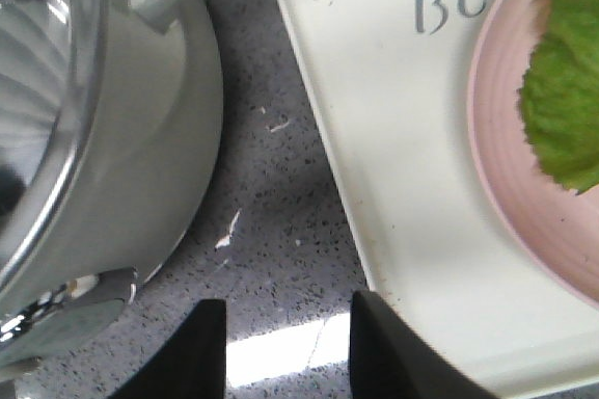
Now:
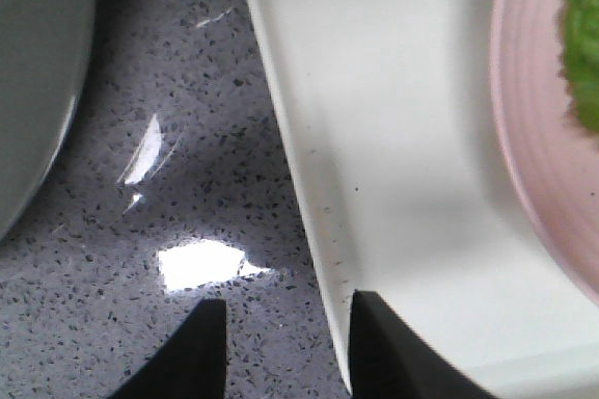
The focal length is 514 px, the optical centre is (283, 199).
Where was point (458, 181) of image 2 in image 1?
[464, 217]
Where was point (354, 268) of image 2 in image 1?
[396, 283]
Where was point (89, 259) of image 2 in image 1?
[208, 286]
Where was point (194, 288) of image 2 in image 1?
[281, 304]
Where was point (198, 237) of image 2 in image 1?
[283, 267]
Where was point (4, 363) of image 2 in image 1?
hidden
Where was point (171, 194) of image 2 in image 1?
[264, 238]
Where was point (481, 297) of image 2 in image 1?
[490, 300]
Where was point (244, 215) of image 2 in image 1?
[315, 250]
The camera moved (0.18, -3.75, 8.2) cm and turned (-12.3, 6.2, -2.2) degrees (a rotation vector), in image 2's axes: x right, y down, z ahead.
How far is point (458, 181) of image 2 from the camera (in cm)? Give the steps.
Match in image 1: (464, 217)
Lens distortion: small
Corrected for the turn = (464, 217) rotated by (12.3, -6.2, 2.2) degrees = (407, 113)
Disparity in y = 113 - 181 = -68 px
Pixels from centre = 113 - 199 = -86 px
Depth = (focal length * move down - pixels from centre * move ahead) / disparity = (514 * (-3.75) - (-86) * 8.2) / (-68) = (-1927.5 - (-705.2)) / (-68) = -1222.3 / (-68) = 18.0 cm
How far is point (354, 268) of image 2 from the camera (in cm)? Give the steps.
Match in image 1: (396, 283)
Lens distortion: small
Corrected for the turn = (396, 283) rotated by (12.3, -6.2, 2.2) degrees = (337, 174)
Disparity in y = 174 - 268 = -94 px
Pixels from centre = 174 - 199 = -25 px
Depth = (focal length * move down - pixels from centre * move ahead) / disparity = (514 * (-3.75) - (-25) * 8.2) / (-94) = (-1927.5 - (-205)) / (-94) = -1722.5 / (-94) = 18.3 cm
